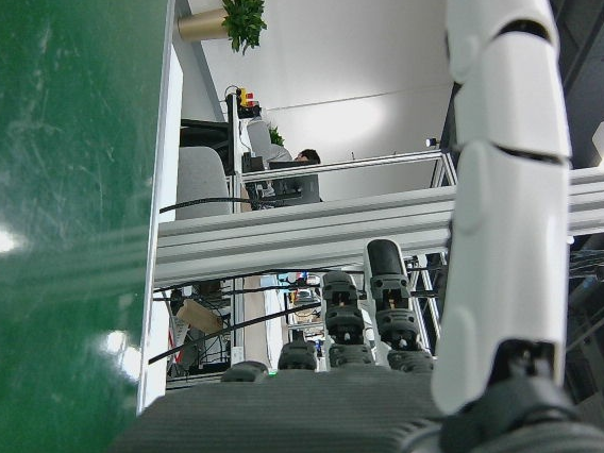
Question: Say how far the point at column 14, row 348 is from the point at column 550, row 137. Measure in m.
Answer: ~0.175 meters

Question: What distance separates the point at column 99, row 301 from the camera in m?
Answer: ~0.243 meters

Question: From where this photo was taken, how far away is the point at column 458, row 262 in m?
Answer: ~0.070 meters

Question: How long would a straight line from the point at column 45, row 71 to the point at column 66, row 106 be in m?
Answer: ~0.021 meters

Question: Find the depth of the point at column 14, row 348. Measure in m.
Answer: ~0.169 meters

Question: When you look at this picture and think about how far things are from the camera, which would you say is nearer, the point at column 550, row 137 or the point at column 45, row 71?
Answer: the point at column 550, row 137

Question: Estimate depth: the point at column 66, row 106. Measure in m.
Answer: ~0.231 meters

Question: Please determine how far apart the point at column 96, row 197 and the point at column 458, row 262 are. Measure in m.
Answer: ~0.224 meters

